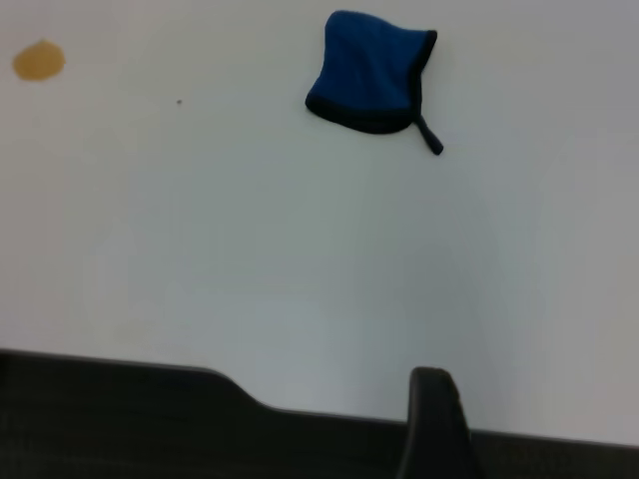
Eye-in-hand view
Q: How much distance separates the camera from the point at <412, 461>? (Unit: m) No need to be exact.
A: 0.09
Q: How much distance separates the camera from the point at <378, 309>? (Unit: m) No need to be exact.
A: 0.49
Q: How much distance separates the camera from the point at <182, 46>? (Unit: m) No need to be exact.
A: 0.59
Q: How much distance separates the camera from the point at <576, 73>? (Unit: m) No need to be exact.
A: 0.58
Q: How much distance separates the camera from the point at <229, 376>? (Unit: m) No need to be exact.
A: 0.46
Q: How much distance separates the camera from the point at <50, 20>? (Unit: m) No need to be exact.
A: 0.61
